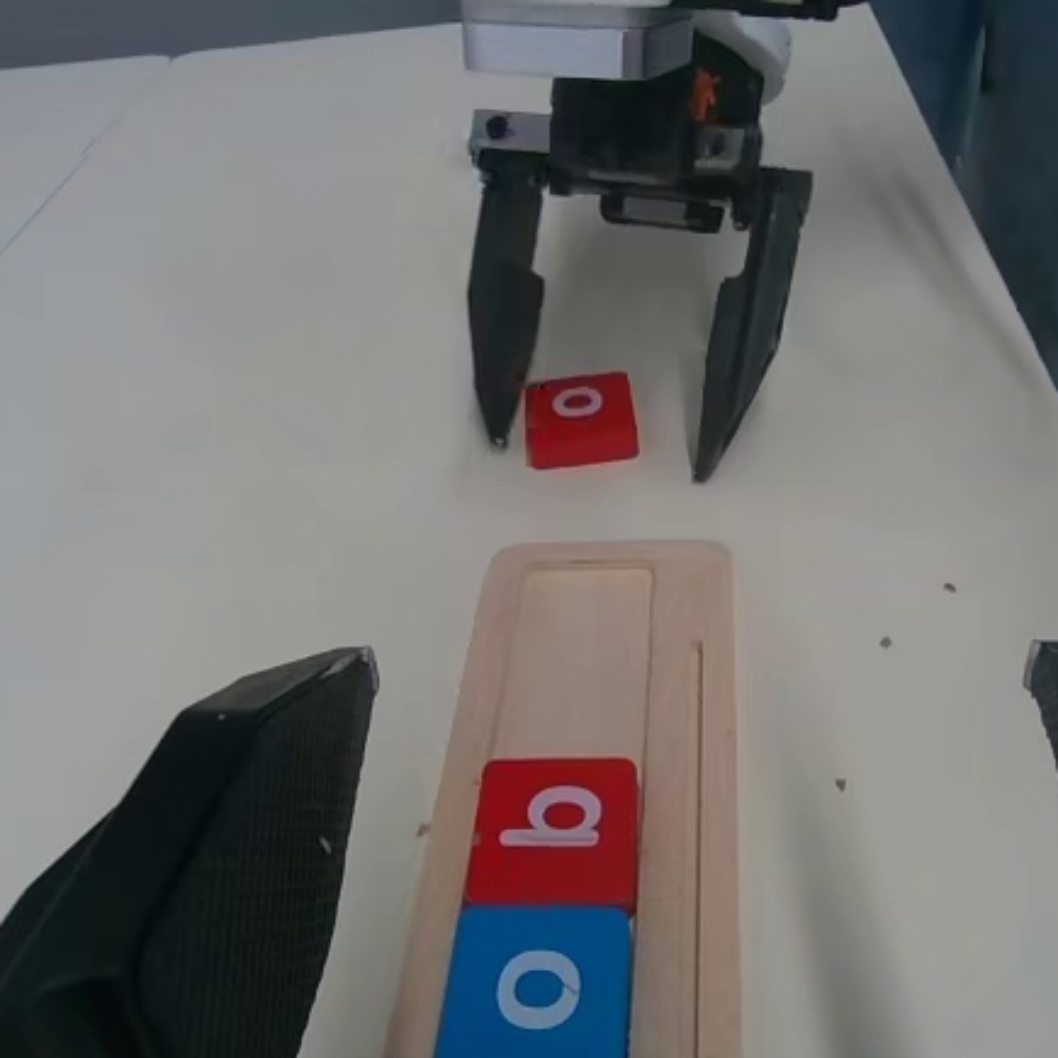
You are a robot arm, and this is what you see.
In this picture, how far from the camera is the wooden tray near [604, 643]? 21.1 cm
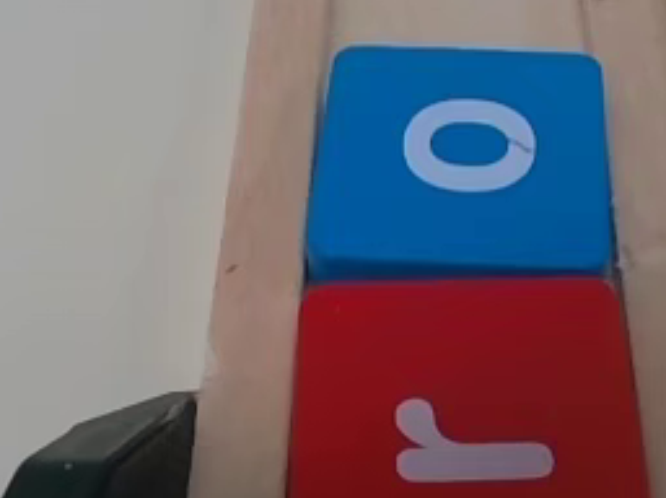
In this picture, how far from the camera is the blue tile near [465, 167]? 10.4 cm
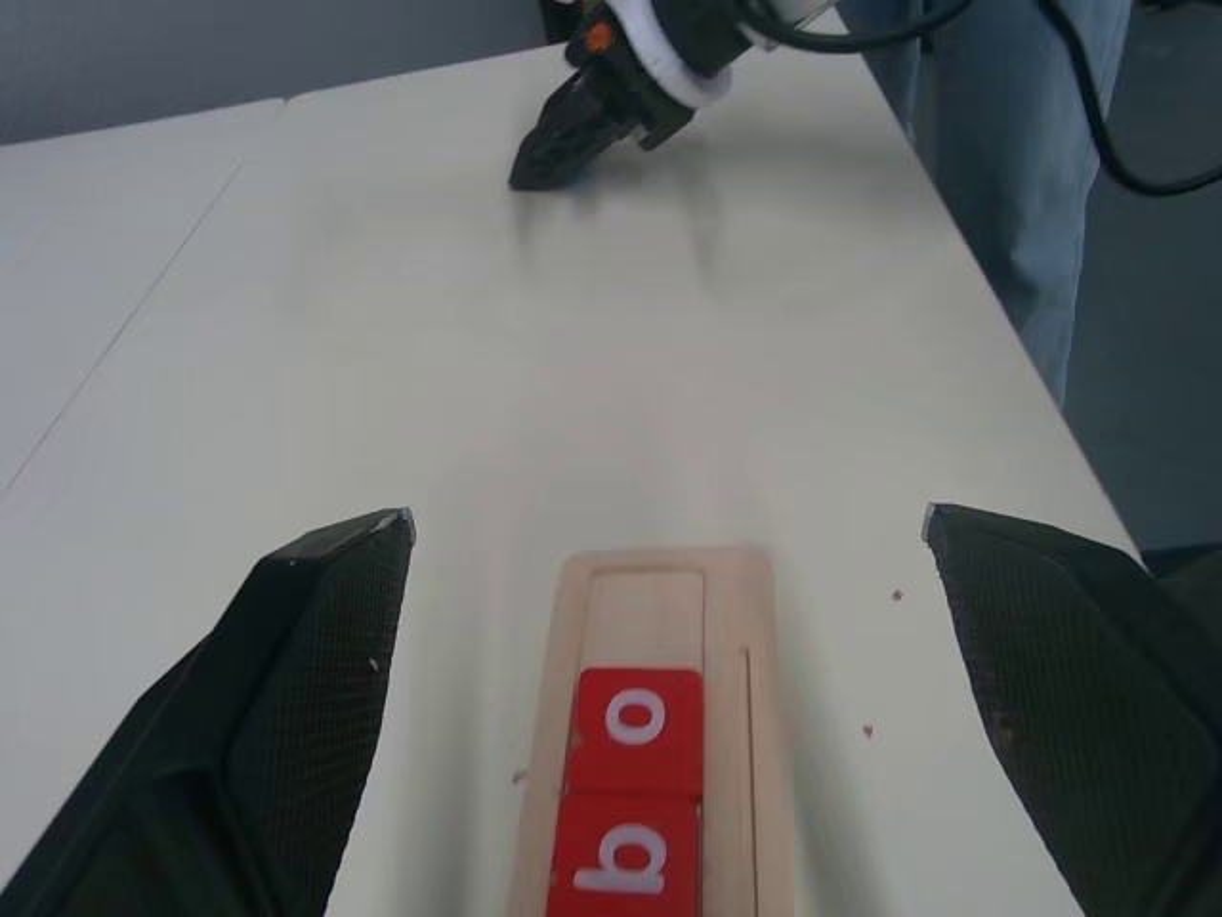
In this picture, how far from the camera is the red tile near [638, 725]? 15.9 cm
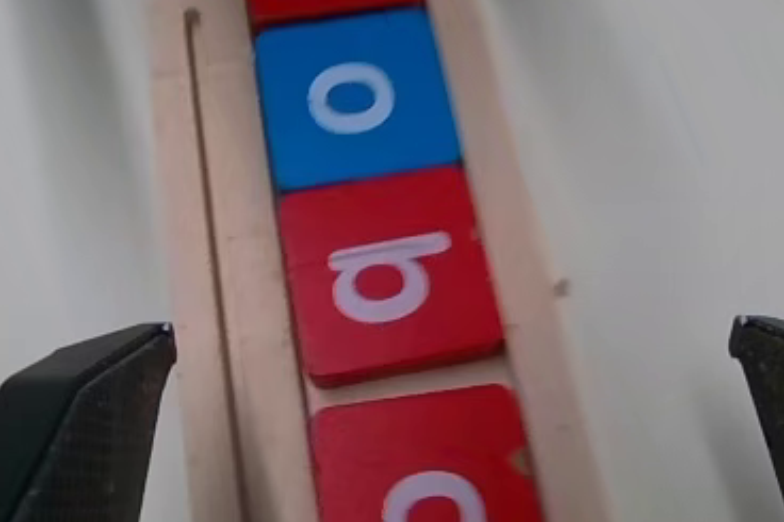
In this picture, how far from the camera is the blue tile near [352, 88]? 12.8 cm
